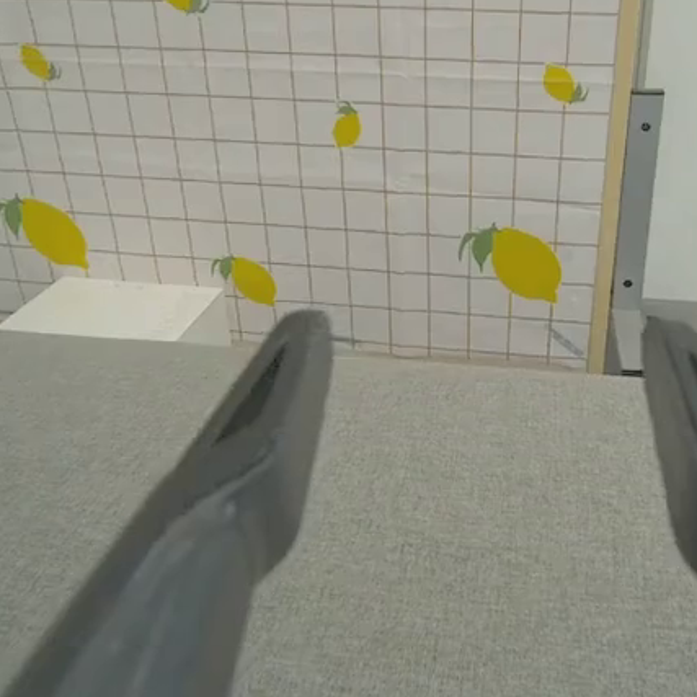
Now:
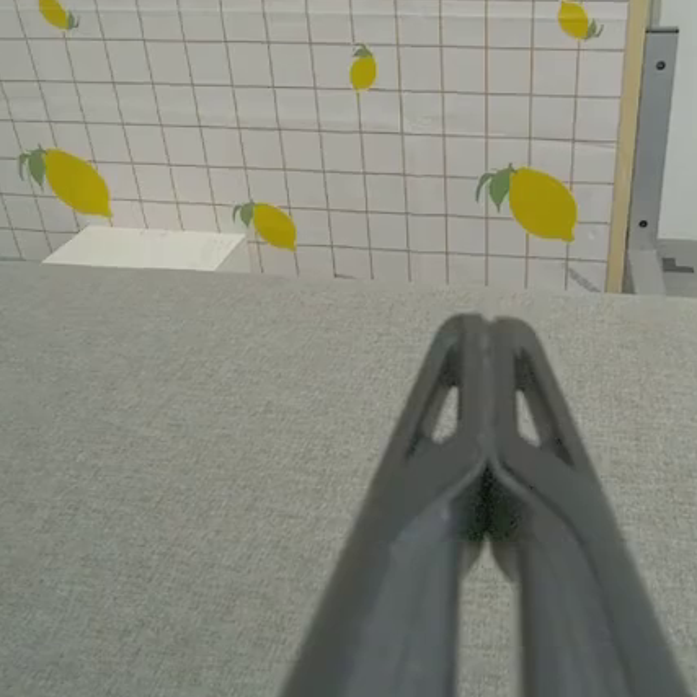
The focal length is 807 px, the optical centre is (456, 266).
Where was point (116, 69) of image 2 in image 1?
[97, 120]
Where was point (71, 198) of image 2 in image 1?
[46, 248]
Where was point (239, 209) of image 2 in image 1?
[218, 263]
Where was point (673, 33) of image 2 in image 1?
[658, 95]
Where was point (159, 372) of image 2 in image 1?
[112, 463]
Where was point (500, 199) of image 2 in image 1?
[483, 259]
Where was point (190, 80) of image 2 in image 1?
[171, 134]
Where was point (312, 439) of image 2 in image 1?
hidden
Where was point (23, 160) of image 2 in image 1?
out of view
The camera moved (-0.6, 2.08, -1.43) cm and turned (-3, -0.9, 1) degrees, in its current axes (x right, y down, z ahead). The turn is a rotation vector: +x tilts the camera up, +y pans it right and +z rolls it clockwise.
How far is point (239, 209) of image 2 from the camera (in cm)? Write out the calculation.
Same point in image 1: (218, 263)
Lens distortion: small
Corrected for the turn = (218, 263) rotated by (3, 0.9, -1) degrees = (231, 225)
Parallax in y = 225 - 209 = 16 px
Pixels from centre = 225 - 266 = -41 px
Depth = (focal length * move down - pixels from centre * move ahead) / parallax = (807 * 2.08 - (-41) * (-1.43)) / 16 = (1678.56 - 58.63) / 16 = 1619.93 / 16 = 101.2 cm
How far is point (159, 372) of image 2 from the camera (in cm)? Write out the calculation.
Same point in image 1: (112, 463)
Lens distortion: small
Corrected for the turn = (112, 463) rotated by (3, 0.9, -1) degrees = (134, 423)
Parallax in y = 423 - 372 = 51 px
Pixels from centre = 423 - 266 = 157 px
Depth = (focal length * move down - pixels from centre * move ahead) / parallax = (807 * 2.08 - 157 * (-1.43)) / 51 = (1678.56 - (-224.51)) / 51 = 1903.07 / 51 = 37.3 cm
